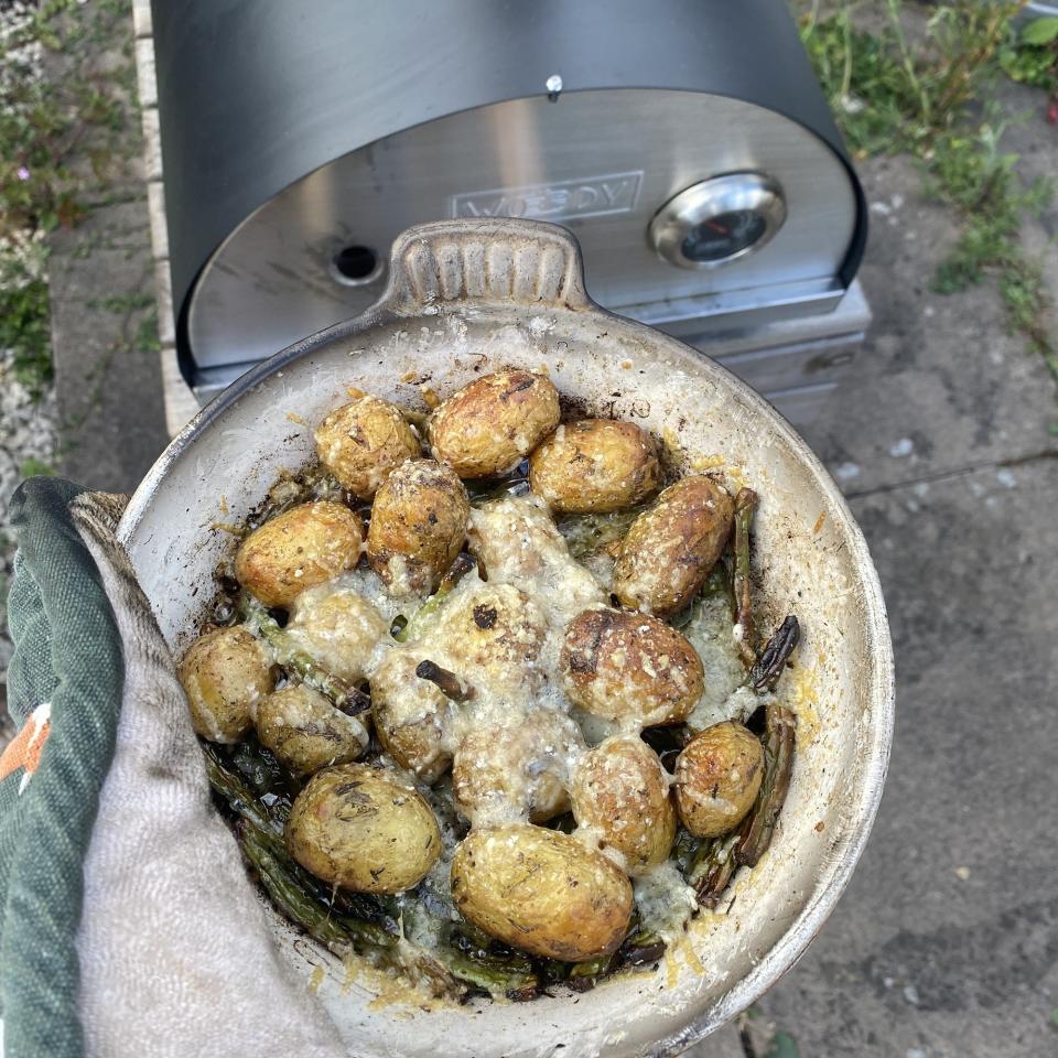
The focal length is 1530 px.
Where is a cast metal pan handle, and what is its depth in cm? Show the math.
Location: (485, 265)
Edges: (390, 267), (582, 265)
Apparent span = √((582 - 390)² + (267 - 265)²) = 192 px
Real span ≈ 7.2 cm
Depth = focal length × real span / apparent span = 1530 × 7.2 / 192 = 57.4 cm
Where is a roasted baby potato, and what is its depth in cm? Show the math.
Location: (540, 892)
Edges: (454, 859), (626, 925)
Apparent span = √((626 - 454)² + (925 - 859)²) = 184 px
Real span ≈ 6.3 cm
Depth = focal length × real span / apparent span = 1530 × 6.3 / 184 = 52.4 cm
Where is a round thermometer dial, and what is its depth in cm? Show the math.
Location: (718, 220)
Edges: (652, 244), (781, 196)
Apparent span = √((781 - 652)² + (244 - 196)²) = 138 px
Real span ≈ 6.3 cm
Depth = focal length × real span / apparent span = 1530 × 6.3 / 138 = 69.8 cm
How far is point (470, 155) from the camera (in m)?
0.64
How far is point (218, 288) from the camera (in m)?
0.68
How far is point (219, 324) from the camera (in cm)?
70.2
